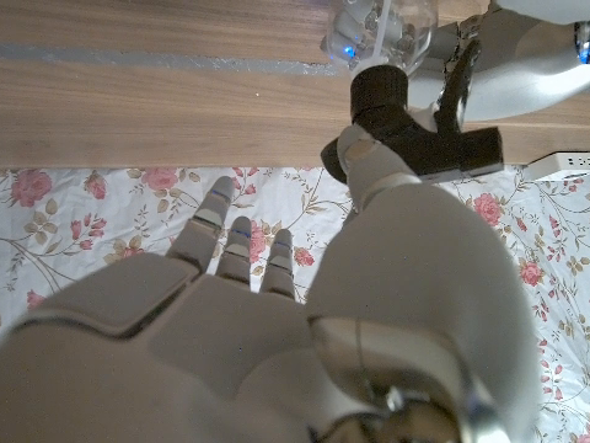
- the point at x=52, y=171 / the point at x=556, y=273 distance (centimetres): 114.3
- the point at x=52, y=171-the point at x=14, y=21 closer to camera: point at x=14, y=21
- the point at x=277, y=229 observed depth (centimetres): 55.9
- sensor-to-point at x=569, y=138 distance (centimetres): 58.4
- depth at the point at x=69, y=262 (centimetres): 48.2
- the point at x=556, y=273 distance from viewpoint (centimetres): 68.2
- line length the point at x=569, y=138 to the point at x=69, y=262 (centimetres): 102.6
- measured depth of the point at x=74, y=117 (centimetres): 37.1
